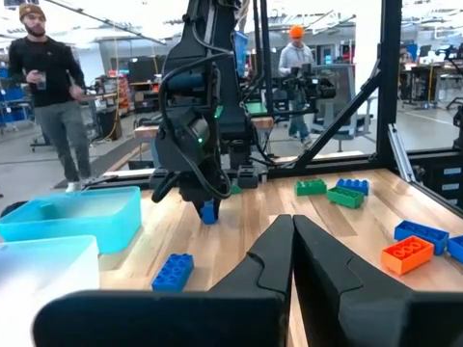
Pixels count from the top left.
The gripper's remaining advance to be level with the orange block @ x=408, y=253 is 23.4 centimeters.
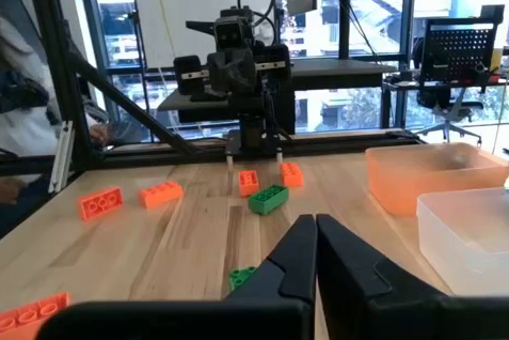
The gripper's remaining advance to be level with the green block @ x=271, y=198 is 37.6 centimeters.
